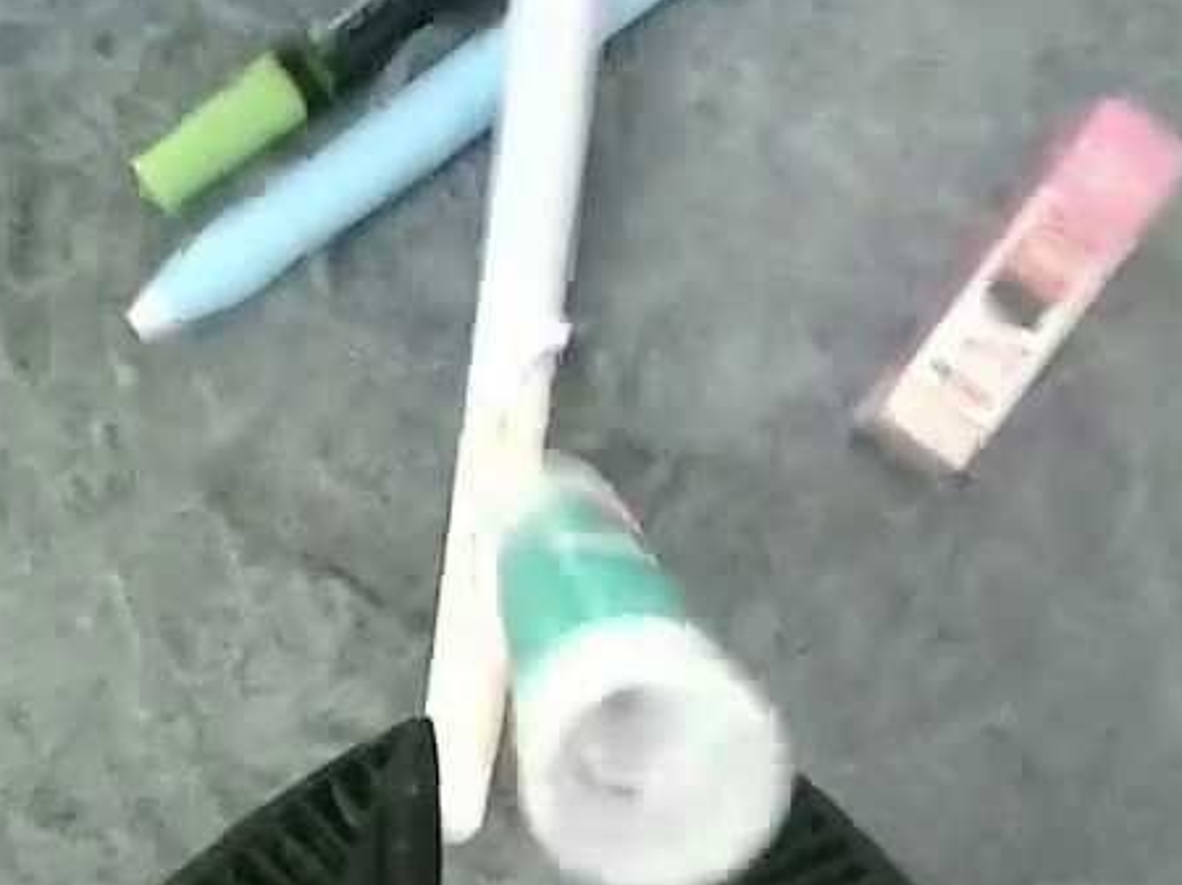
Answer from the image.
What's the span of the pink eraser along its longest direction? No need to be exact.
0.06 m.
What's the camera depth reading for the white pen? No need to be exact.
0.17 m.
